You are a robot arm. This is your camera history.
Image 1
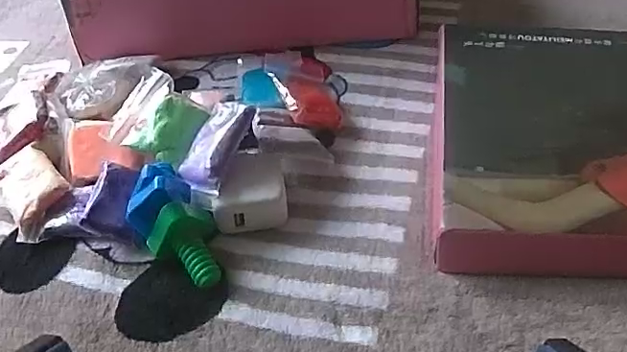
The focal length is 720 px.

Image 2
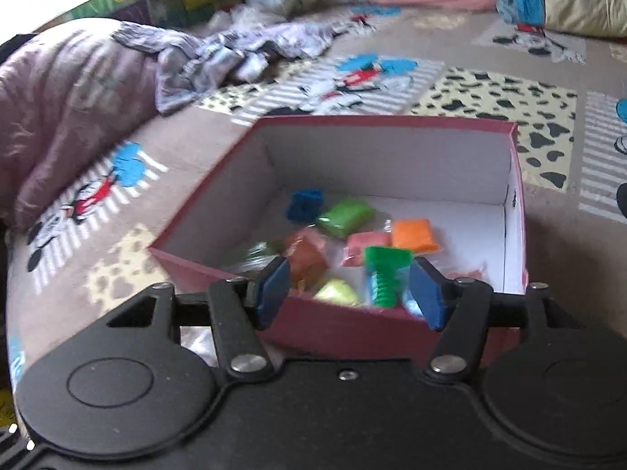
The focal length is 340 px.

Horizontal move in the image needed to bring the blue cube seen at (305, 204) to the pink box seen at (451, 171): right.
